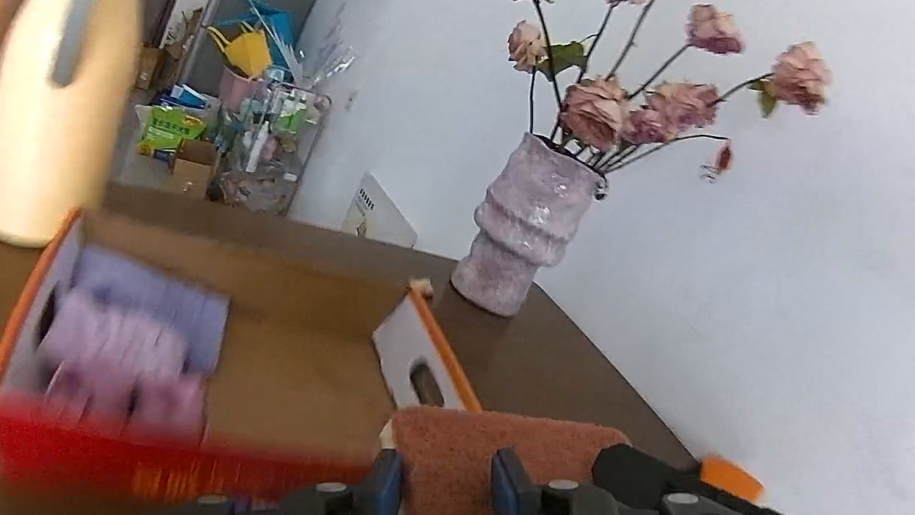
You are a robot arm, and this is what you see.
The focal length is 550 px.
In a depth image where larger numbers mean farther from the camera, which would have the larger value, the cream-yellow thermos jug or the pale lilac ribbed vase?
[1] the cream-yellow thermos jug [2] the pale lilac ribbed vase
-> 2
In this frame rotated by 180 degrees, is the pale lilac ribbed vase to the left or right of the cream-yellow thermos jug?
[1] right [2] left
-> 2
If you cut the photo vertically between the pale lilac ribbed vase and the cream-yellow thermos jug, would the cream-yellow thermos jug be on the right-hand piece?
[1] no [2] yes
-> 1
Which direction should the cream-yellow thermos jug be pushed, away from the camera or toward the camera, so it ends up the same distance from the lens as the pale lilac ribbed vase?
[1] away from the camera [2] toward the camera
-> 1
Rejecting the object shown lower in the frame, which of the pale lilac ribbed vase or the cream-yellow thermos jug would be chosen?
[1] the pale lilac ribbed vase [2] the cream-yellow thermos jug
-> 2
